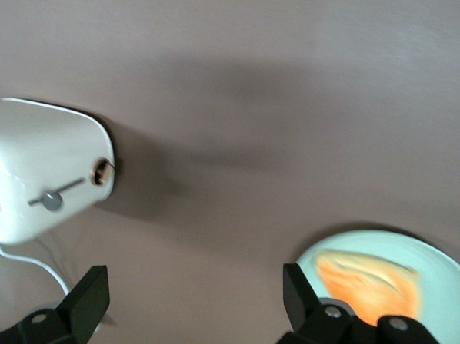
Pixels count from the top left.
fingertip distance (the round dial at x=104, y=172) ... 288 mm
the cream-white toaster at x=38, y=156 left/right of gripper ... Left
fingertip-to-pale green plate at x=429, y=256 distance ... 300 mm
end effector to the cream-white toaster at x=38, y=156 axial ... 168 mm
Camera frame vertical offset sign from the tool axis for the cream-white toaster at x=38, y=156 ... Up
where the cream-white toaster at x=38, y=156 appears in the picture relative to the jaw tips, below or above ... Above
